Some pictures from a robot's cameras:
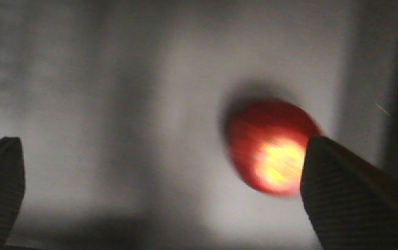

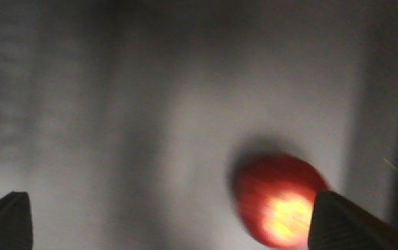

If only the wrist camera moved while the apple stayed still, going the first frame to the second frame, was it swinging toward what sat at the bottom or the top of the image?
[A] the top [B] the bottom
A
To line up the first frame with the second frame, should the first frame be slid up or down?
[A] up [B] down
B
